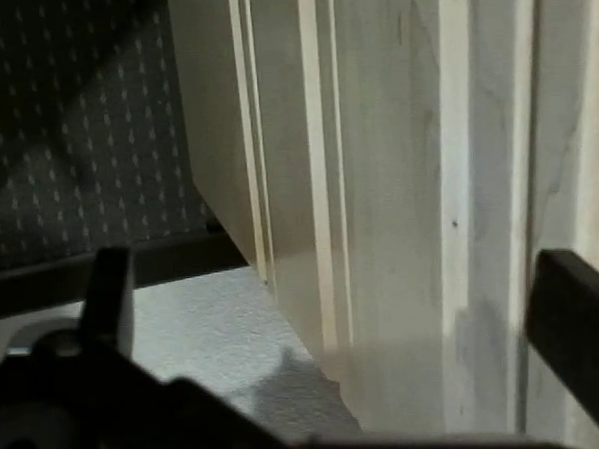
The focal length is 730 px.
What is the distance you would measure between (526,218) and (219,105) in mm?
410

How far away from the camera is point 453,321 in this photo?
29.6 centimetres

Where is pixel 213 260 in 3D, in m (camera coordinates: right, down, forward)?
(-0.103, 0.043, 0.871)

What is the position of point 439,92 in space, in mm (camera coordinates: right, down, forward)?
(49, -47, 267)

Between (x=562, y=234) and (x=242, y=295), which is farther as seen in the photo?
(x=242, y=295)

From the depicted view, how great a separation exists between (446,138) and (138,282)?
0.626 meters

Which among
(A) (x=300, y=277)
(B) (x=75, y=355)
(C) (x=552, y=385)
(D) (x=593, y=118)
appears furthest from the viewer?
(A) (x=300, y=277)

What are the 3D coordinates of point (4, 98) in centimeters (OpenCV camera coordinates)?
(-33.8, -14.5, 80.1)

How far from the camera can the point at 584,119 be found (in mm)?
204

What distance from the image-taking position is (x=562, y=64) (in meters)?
0.206

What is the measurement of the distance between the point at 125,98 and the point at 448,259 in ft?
2.099

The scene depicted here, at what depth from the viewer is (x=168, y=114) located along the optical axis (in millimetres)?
875

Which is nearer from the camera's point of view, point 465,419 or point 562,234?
point 562,234

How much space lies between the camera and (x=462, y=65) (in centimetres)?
25.0

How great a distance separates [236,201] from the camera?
0.615 metres

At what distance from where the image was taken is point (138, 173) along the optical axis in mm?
890

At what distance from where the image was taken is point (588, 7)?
0.193 m

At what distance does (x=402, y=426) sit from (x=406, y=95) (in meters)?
0.165

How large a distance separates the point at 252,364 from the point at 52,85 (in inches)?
15.54

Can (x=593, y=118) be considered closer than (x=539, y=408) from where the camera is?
Yes

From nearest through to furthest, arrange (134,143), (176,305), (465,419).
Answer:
(465,419), (176,305), (134,143)

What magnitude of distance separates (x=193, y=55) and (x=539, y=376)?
50.2 centimetres

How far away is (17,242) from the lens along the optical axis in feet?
2.853
